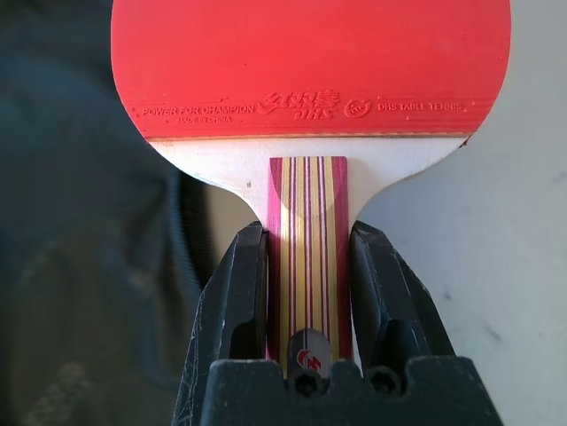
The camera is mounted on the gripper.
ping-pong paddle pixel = [310, 72]
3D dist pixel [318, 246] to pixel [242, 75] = 0.065 m
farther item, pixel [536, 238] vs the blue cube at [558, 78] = no blue cube visible
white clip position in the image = not in this picture
